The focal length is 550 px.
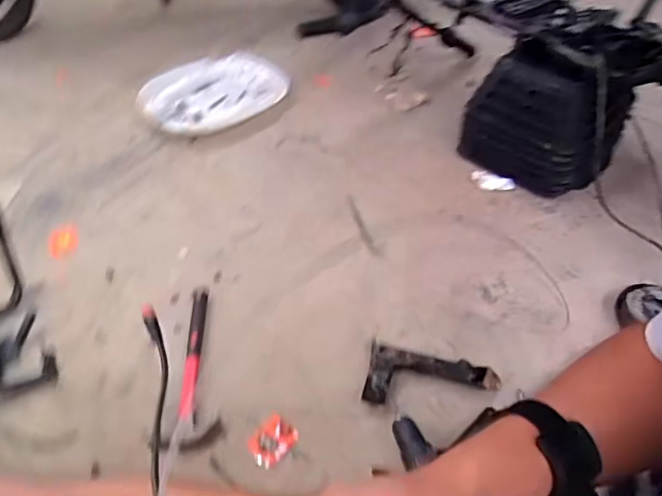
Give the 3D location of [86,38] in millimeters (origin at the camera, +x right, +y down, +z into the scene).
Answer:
(-744, -638, 1631)

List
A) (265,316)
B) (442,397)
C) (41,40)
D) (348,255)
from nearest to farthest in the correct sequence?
(442,397) → (265,316) → (348,255) → (41,40)

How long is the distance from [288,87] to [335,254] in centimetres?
60.6

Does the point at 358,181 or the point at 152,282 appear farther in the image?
the point at 358,181

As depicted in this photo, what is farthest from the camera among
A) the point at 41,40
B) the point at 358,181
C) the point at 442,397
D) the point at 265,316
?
the point at 41,40

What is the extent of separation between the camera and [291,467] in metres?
0.758

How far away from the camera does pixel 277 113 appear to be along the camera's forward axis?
1.323 m

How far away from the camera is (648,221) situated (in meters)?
1.211

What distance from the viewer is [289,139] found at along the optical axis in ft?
4.133

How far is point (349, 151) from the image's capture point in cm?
125.0

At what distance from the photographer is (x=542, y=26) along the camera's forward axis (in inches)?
42.09

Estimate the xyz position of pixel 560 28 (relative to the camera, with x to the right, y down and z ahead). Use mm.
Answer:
(431, -414, 1049)

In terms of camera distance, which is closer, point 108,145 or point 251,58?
point 108,145

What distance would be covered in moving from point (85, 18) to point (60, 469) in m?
1.335

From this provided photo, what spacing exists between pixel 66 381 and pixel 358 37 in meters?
1.084

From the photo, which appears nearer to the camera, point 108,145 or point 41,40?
point 108,145

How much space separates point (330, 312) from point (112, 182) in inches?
22.97

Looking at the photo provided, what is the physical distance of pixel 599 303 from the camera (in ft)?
3.150

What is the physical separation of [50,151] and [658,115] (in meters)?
1.464

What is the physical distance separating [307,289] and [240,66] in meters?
0.737

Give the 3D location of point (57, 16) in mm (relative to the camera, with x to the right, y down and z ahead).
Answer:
(-796, -674, 1558)

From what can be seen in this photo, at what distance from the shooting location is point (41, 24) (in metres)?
1.581

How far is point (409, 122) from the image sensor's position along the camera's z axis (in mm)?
1321
